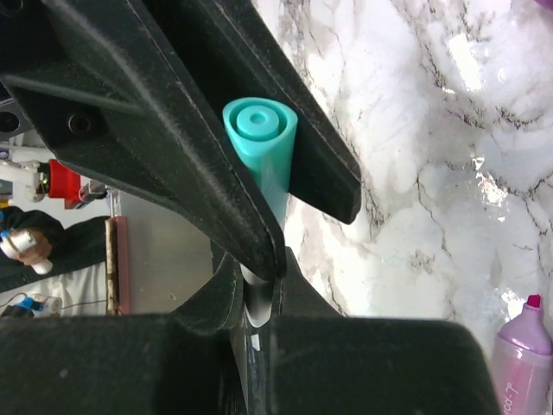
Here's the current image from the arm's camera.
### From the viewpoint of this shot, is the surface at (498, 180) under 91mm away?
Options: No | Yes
No

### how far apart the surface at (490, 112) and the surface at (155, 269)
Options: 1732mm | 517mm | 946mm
517mm

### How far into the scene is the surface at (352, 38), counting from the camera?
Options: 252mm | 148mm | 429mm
252mm

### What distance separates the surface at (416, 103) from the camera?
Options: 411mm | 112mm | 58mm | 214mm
214mm

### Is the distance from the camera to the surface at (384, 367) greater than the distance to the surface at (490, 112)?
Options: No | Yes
No

